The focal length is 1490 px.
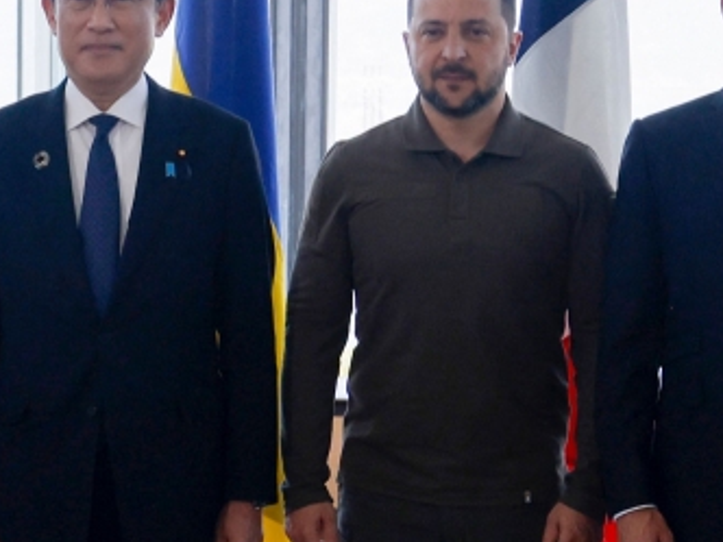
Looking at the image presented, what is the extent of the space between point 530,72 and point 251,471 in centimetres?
135

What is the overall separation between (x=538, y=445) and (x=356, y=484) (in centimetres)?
31

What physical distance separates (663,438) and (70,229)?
995 mm

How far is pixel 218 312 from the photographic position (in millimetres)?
2443

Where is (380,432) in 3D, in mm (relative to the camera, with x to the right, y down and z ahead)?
(30, 267, 2479)

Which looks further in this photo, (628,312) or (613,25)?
(613,25)

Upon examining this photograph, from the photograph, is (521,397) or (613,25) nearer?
(521,397)

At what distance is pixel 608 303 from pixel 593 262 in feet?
0.37

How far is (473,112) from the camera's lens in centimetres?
250

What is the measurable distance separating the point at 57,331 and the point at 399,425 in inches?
22.8

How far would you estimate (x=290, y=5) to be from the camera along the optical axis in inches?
222

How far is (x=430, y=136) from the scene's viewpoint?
2.51 metres

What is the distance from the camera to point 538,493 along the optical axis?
8.06 feet

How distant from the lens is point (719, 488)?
2.32 meters

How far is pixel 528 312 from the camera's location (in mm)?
2448

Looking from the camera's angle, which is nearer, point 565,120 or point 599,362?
point 599,362

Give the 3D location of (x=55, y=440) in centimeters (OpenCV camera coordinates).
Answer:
(-48, 27, 233)

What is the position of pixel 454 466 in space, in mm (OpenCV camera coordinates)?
(150, 319, 2437)

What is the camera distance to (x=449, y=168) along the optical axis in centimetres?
248

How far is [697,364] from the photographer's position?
7.67 ft

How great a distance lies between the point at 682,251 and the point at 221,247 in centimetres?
73
